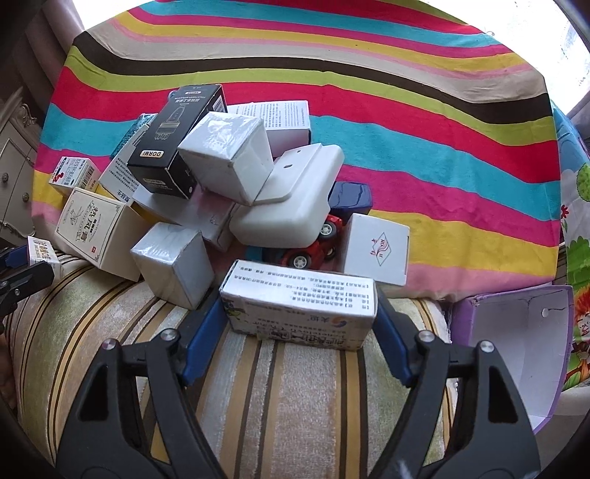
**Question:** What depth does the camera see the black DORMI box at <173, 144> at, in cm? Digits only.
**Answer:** 11.6

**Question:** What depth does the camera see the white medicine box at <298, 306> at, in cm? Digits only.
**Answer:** 9.5

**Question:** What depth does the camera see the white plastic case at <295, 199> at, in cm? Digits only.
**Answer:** 13.4

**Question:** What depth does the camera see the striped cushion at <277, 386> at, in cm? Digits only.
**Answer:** 8.8

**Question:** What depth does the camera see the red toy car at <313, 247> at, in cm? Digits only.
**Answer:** 13.6

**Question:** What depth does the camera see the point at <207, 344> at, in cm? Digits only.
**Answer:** 8.2

